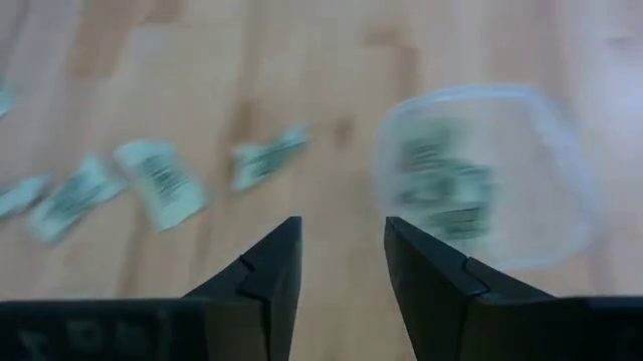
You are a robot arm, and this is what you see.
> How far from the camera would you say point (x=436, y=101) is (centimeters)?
~15.4cm
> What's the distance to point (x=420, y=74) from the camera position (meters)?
~0.222m
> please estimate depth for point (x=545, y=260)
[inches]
~7.1in
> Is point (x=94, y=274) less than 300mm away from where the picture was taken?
yes
